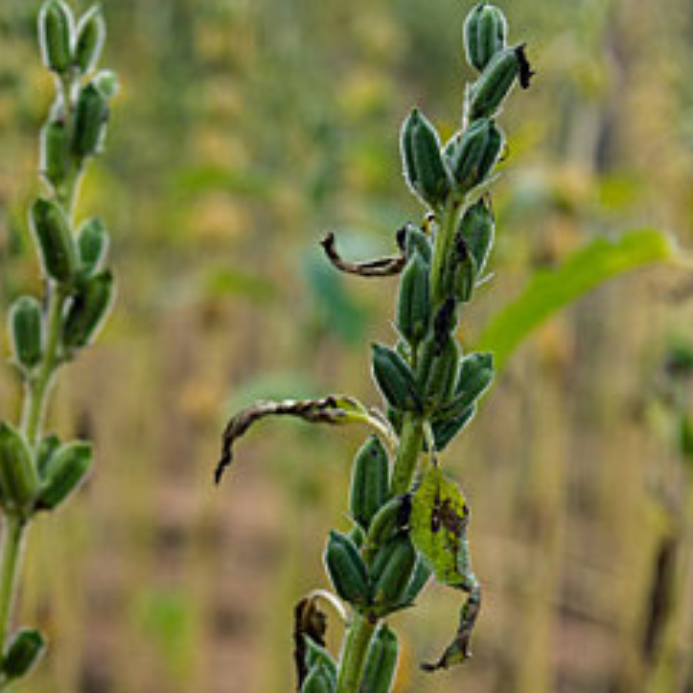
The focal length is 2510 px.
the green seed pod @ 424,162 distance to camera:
609 mm
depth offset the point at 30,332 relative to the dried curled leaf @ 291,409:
98 mm
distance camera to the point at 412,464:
612 mm
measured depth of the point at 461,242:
609 mm
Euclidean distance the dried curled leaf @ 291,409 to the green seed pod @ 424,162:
68 mm
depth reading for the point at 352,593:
623 mm
